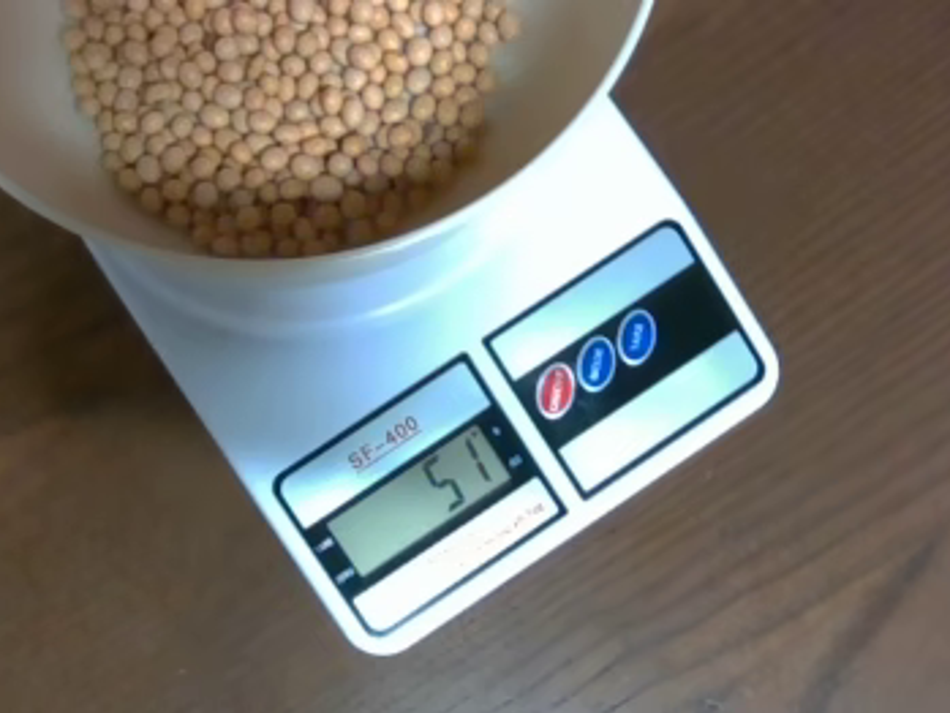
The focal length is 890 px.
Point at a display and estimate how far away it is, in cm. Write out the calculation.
Position in the image: (453, 477)
Opposite edges: (347, 551), (494, 453)
Apparent size = √((494 - 347)² + (551 - 453)²) = 177 px
True size ≈ 5.1 cm
Depth = focal length · true size / apparent size = 890 · 5.1 / 177 = 25.6 cm
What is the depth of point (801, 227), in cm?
27.8
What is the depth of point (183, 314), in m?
0.249
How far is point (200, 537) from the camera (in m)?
0.270
